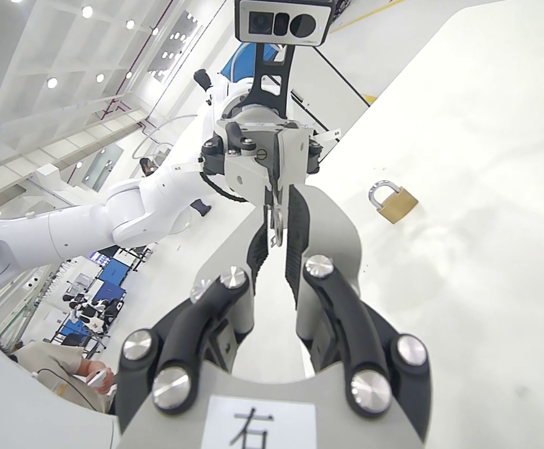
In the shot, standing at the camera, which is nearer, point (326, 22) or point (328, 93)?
point (326, 22)

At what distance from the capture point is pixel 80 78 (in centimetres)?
456.7

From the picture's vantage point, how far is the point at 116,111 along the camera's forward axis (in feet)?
18.983

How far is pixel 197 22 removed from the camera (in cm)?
551.7

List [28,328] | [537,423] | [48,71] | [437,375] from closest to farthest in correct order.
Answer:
[537,423] < [437,375] < [48,71] < [28,328]

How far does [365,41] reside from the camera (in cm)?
340.8

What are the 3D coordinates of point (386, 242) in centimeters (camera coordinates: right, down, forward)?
(15.7, 2.4, 36.9)

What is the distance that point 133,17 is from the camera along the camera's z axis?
4644 millimetres

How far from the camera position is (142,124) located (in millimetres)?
5761

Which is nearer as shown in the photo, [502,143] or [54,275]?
[502,143]

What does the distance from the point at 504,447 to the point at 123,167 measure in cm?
668.7

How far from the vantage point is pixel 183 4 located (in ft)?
17.511

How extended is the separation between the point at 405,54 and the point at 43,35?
4698 millimetres

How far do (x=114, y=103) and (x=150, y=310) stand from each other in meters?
4.773

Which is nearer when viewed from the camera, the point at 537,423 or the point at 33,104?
the point at 537,423

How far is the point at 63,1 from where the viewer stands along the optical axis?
317.0cm

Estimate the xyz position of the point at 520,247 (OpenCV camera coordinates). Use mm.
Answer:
(219, 20, 232)

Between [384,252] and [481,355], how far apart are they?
0.533 ft

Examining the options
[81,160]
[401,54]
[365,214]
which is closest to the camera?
[365,214]

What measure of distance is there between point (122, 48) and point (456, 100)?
21.796 feet

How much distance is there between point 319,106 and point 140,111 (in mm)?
5077

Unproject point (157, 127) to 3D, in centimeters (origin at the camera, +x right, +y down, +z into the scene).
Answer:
(-250.3, -215.6, 570.3)

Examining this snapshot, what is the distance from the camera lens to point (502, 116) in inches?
12.15
